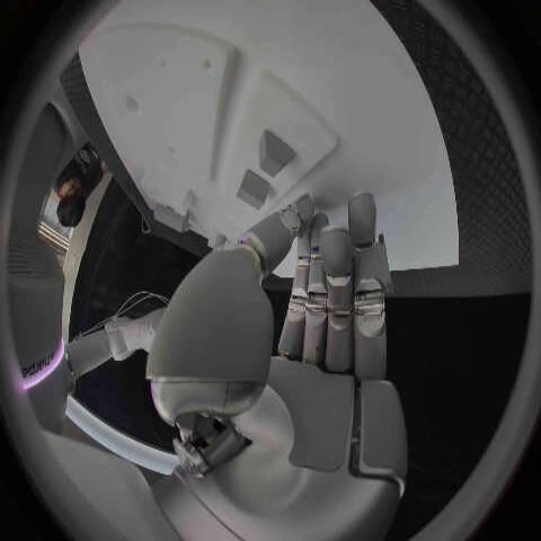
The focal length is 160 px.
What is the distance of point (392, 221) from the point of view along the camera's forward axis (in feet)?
0.35

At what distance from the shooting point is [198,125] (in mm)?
83

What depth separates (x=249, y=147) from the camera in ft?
0.30

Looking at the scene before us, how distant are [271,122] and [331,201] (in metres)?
0.07

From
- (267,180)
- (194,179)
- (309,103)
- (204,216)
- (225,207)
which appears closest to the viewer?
(309,103)

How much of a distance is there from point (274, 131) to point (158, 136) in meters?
0.11

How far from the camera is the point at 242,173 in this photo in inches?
4.55

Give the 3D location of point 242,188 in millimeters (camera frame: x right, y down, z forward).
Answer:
(-22, -49, 106)

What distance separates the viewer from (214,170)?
13.3 cm

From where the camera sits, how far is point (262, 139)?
8.0 centimetres

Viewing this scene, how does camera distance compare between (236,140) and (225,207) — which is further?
(225,207)

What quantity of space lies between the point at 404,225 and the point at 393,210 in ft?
0.07

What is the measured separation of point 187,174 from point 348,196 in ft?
0.53

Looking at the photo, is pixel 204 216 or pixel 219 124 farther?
pixel 204 216

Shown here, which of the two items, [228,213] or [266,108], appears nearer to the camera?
[266,108]

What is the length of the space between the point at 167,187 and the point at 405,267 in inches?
12.77

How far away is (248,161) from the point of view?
10.3cm

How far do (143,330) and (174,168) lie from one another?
378 mm

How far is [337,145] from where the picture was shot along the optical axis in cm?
7.8

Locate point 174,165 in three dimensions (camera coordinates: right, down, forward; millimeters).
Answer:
(-107, -93, 131)

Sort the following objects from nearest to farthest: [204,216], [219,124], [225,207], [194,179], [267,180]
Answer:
1. [219,124]
2. [267,180]
3. [194,179]
4. [225,207]
5. [204,216]

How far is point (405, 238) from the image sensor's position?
115 millimetres

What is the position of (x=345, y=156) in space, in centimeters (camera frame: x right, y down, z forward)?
(4.7, -6.0, 8.2)
